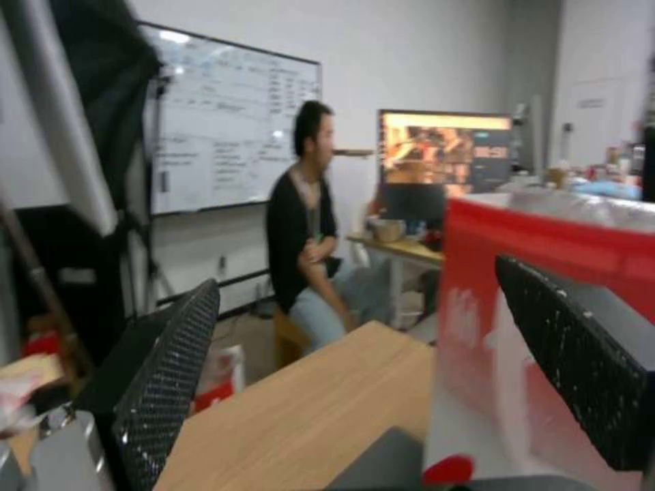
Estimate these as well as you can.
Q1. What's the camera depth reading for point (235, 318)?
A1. 2.84 m.

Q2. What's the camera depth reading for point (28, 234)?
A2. 1.90 m.

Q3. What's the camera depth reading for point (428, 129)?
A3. 1.49 m.

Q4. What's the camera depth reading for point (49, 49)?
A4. 0.74 m.

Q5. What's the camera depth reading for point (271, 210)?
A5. 1.79 m.

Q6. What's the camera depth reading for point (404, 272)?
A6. 1.60 m.

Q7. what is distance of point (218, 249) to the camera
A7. 2.71 m.

